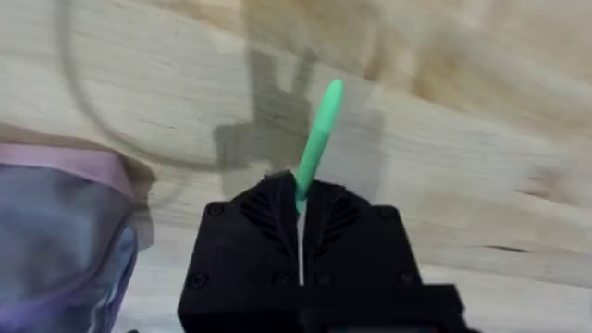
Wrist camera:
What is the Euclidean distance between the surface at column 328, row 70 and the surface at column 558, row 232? Roughly 28.2 centimetres.
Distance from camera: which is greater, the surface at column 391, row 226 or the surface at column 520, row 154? The surface at column 520, row 154.
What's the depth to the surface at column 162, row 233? Roughly 23.3 centimetres.
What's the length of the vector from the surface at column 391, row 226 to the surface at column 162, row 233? Roughly 15.9 centimetres.
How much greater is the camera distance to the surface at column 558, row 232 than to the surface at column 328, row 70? Roughly 12.3 centimetres.
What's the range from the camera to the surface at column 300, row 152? Roughly 21.8 centimetres.
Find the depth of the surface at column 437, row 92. Roughly 21.2 centimetres.
